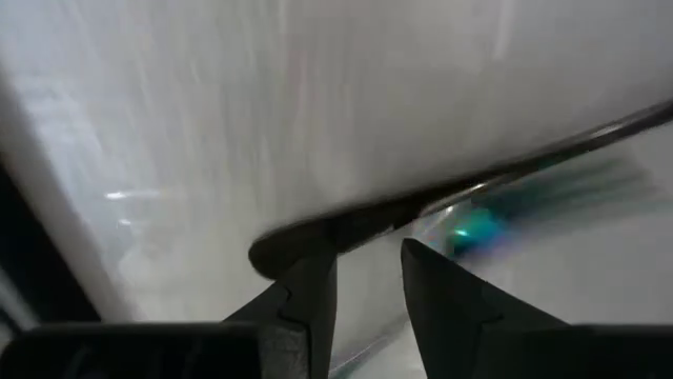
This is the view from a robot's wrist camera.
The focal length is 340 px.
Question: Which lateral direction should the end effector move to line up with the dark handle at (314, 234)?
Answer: left

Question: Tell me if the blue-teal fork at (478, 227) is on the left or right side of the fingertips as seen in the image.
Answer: right

